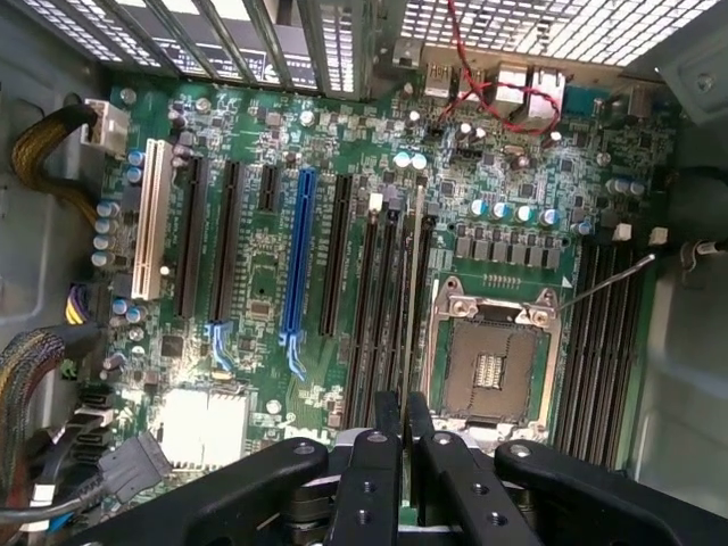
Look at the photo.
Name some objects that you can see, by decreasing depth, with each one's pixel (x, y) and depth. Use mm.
- black expansion slot: [601, 355]; 259 mm
- black memory slot: [567, 413]; 258 mm
- black memory slot: [604, 400]; 258 mm
- black memory slot: [592, 363]; 256 mm
- black memory slot: [627, 353]; 256 mm
- black memory slot: [389, 374]; 254 mm
- black memory slot: [377, 337]; 253 mm
- green motherboard: [321, 256]; 252 mm
- black expansion slot: [342, 189]; 244 mm
- blue expansion slot: [304, 213]; 242 mm
- black memory slot: [429, 222]; 241 mm
- black expansion slot: [269, 188]; 240 mm
- black expansion slot: [192, 218]; 240 mm
- black expansion slot: [233, 185]; 239 mm
- white expansion slot: [158, 170]; 232 mm
- white power connector: [112, 127]; 224 mm
- black cable connector: [138, 464]; 192 mm

